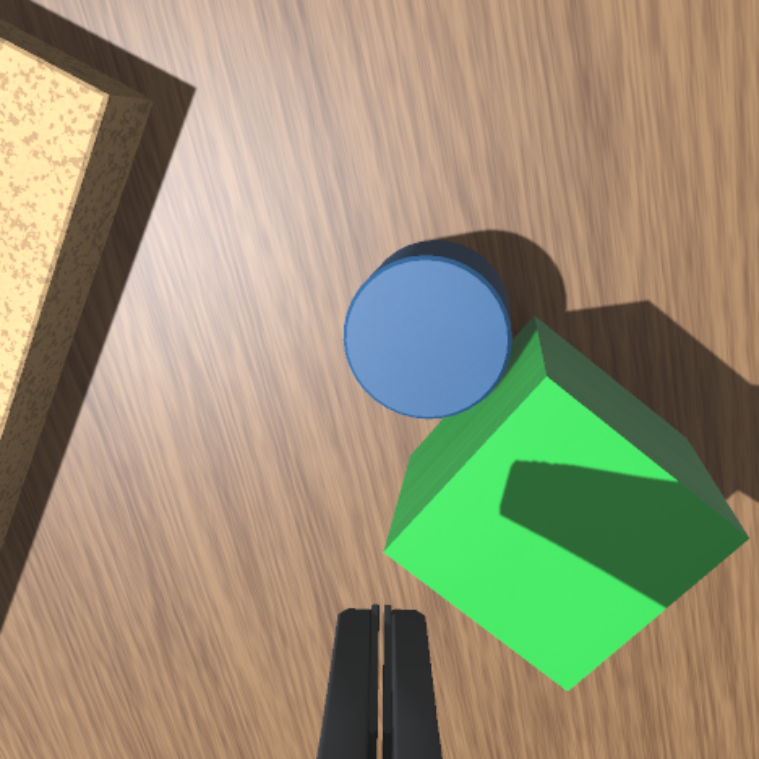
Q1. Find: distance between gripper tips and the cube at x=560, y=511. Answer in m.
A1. 0.05

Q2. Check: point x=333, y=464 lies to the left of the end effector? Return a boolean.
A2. True

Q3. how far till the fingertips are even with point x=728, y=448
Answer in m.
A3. 0.08

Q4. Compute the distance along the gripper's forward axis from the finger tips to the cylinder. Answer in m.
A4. 0.07

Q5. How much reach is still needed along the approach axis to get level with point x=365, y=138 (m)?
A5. 0.11

